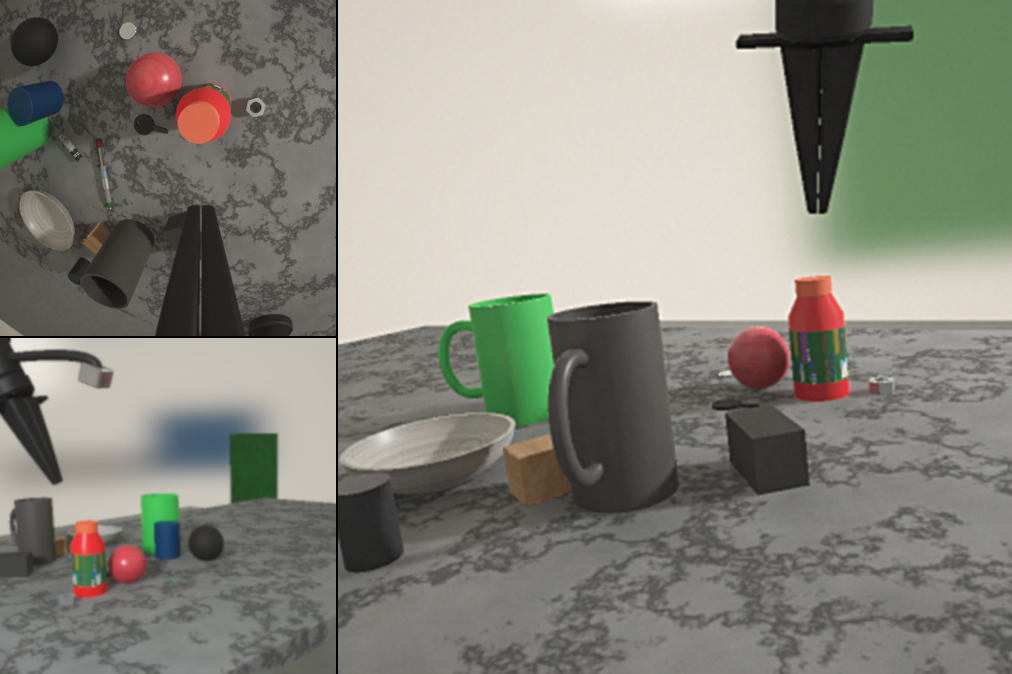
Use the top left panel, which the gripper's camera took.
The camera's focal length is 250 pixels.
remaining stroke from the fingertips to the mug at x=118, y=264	1.7 cm
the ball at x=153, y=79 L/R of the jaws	Left
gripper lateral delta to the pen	13.0 cm left
